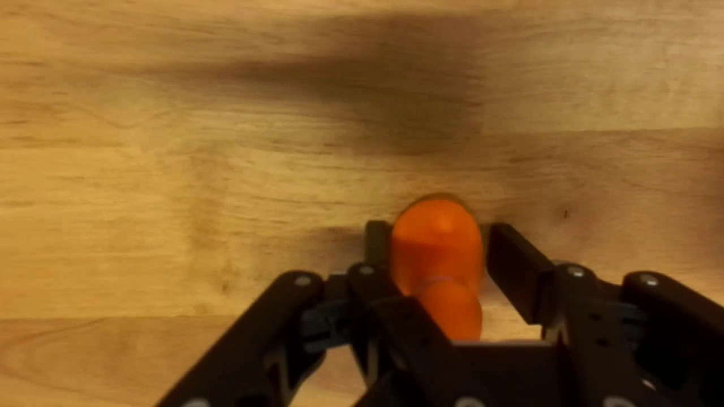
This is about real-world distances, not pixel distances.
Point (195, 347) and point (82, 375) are 6.0 centimeters apart.
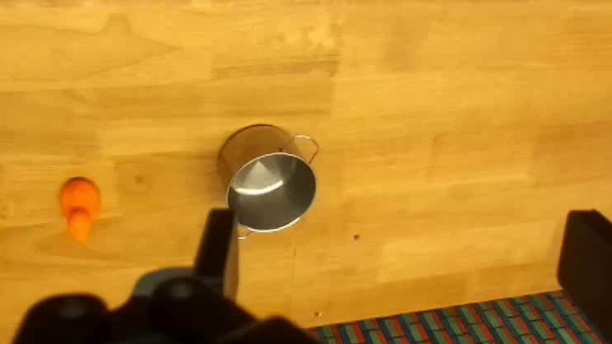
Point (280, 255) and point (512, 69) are 35.2 centimeters apart.
